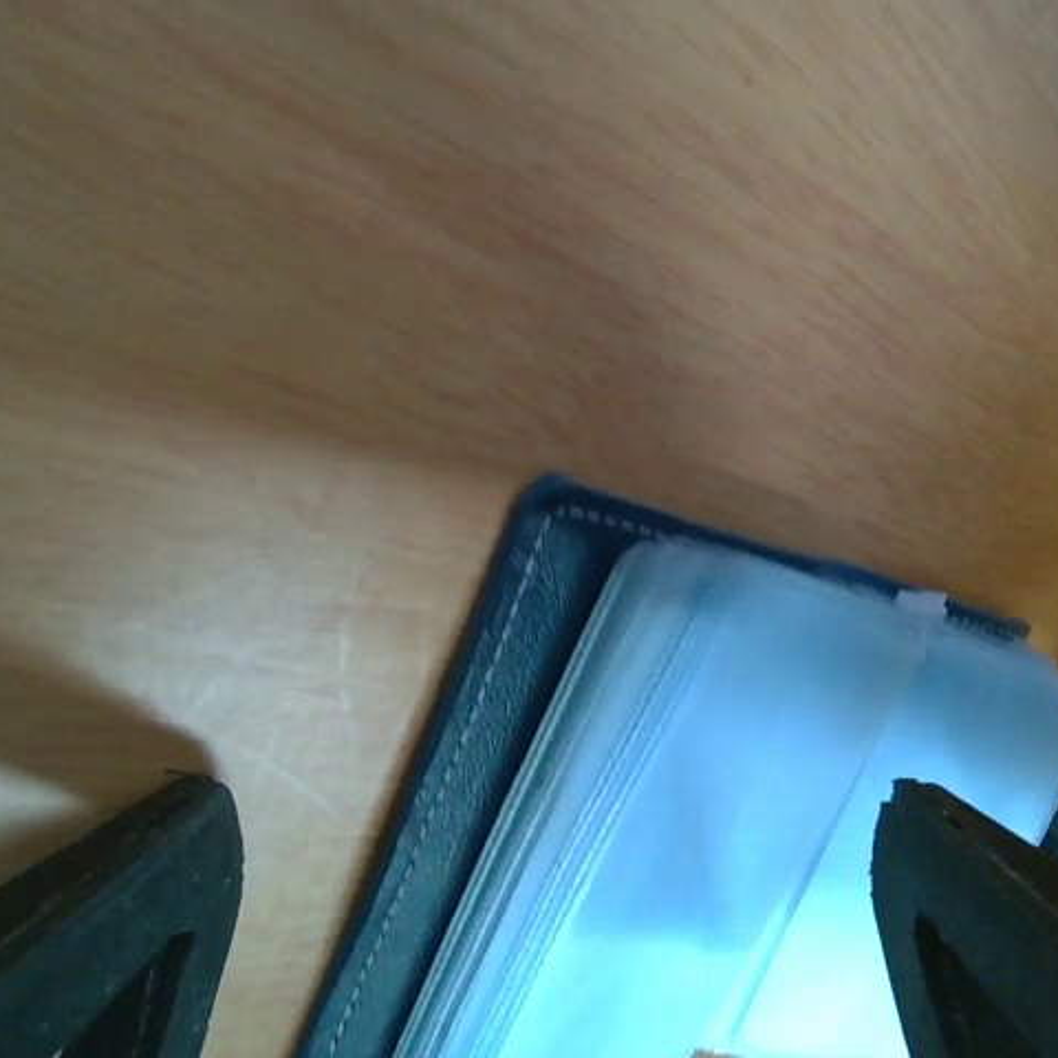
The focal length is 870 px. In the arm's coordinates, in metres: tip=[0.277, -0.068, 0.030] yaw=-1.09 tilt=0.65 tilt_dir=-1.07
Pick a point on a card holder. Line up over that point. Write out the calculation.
Card holder: at (567, 534)
Where the gripper would land: (453, 726)
Gap right in the image ≈ 0.018 m
Gap up in the image ≈ 0.023 m
Image right, in the arm's axes = (cos(yaw), sin(yaw)) = (cos(-1.09), sin(-1.09)) = (0.462, -0.887)
Image up, in the arm's axes = (-sin(yaw), cos(yaw)) = (0.887, 0.462)
Move = gap right × image right + gap up × image up = 0.018 × (0.462, -0.887) + 0.023 × (0.887, 0.462) = (0.029, -0.005) m
New position = tip + move = (0.277, -0.068) + (0.029, -0.005) = (0.306, -0.073) m
Distance to move = √(0.029² + (-0.005)²) = 0.029 m
Lined up already (within 0.02 m)? 0.029 ≥ 0.02, so no
